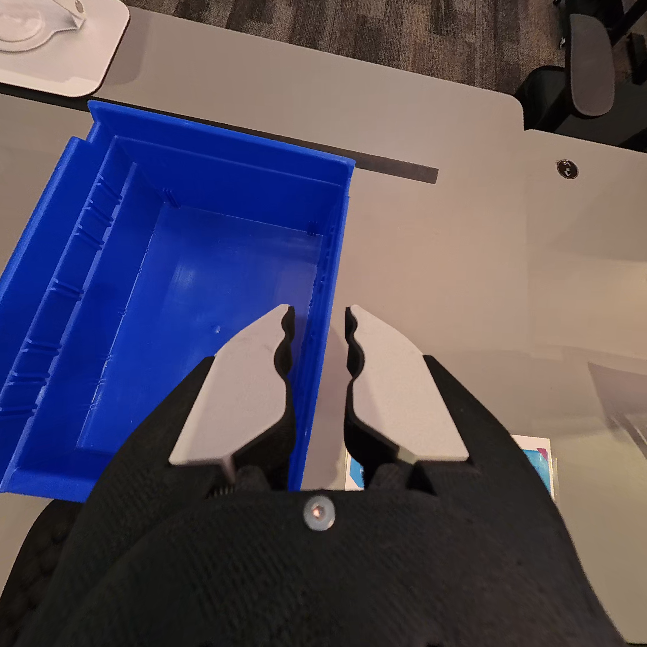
Can you tell how far the point at (432, 439) is from the camera? Reply in plain English. Answer: The point at (432, 439) sits about 68 millimetres away.
please estimate depth for the empty blue bin at (224, 164)
Reply in plain English. Answer: It's 242 millimetres away.
depth of the dark chair at (591, 63)
Reply in plain English. Answer: Approximately 550 millimetres.
Is the point at (328, 235) nearer to the camera than the grey table at (455, 262), or the other way round? Reply in plain English. Answer: The nearer one is the point at (328, 235).
Quick one: depth of the point at (68, 470)? Reply in plain English. Answer: I'd estimate 209 millimetres.
The grey table at (455, 262) and the empty blue bin at (224, 164): distance? Reply in plain English. Answer: roughly 271 millimetres
